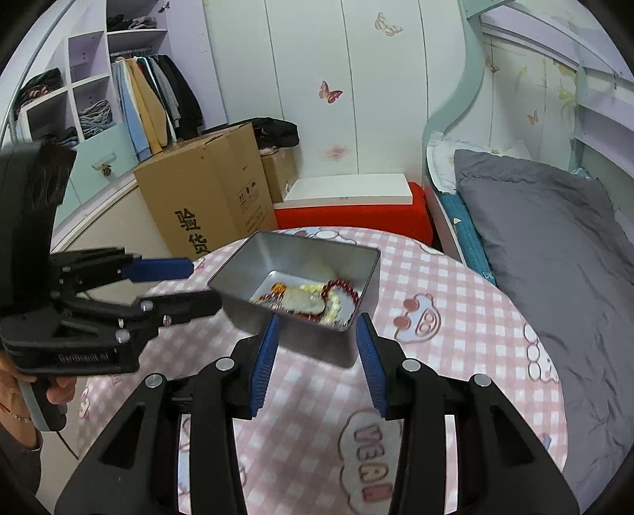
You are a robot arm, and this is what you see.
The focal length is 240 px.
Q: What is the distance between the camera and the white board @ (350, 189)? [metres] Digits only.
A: 1.20
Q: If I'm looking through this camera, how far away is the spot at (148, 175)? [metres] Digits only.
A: 0.75
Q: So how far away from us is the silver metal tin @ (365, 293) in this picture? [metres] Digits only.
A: 0.18
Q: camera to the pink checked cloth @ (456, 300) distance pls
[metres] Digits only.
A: 0.24
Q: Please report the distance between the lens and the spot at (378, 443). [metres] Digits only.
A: 0.15
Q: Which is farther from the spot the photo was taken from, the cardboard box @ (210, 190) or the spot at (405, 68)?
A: spot at (405, 68)
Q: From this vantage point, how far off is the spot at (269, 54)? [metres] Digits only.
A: 0.95
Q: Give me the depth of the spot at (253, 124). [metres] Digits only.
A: 0.97
